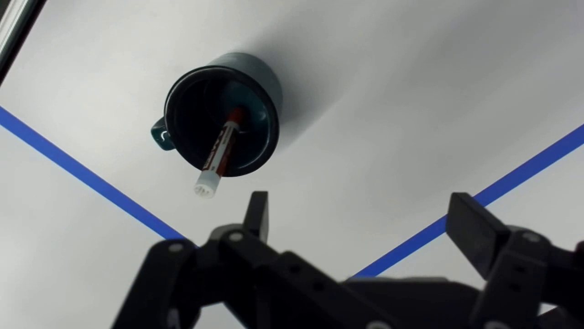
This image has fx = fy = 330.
1. Who's closer to the camera, the marker at <219, 152> or point <274, 217>?
The marker at <219, 152>.
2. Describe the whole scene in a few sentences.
A dark mug with a marker standing in it rests on a pale surface. Blue lines run diagonally across the surface on both sides. The black jaws of a gripper reach in from the bottom of the view.
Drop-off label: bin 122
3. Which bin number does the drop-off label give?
Bin 122
4. How far is point <461, 31> away from the marker at <219, 152> in centimeters?
26.5 cm.
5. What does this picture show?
It shows a robot gripper's view of a dark mug holding a marker on a pale surface with blue lines.
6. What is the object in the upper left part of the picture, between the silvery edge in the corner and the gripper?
It is a dark mug with a handle.
